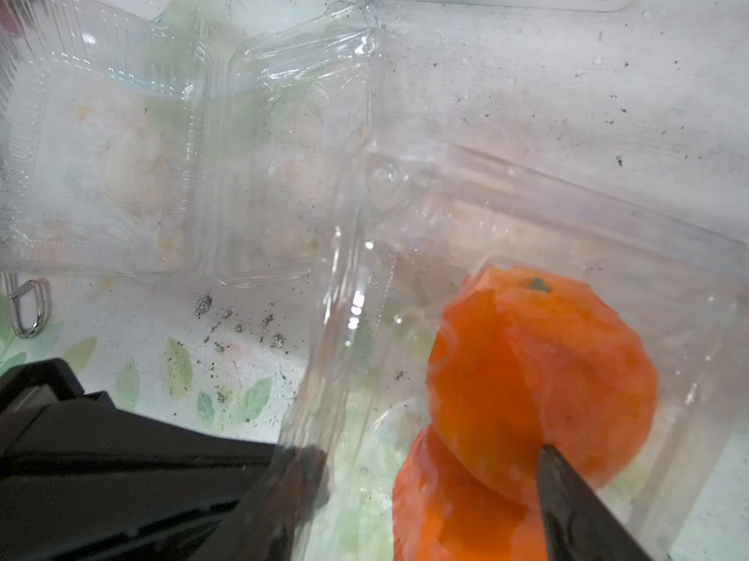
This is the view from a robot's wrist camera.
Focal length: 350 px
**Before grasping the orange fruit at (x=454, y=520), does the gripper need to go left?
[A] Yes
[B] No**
[B] No

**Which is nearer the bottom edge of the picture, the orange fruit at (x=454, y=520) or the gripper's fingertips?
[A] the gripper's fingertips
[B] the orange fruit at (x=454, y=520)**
[B] the orange fruit at (x=454, y=520)

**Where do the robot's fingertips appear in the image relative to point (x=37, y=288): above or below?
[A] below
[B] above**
[A] below

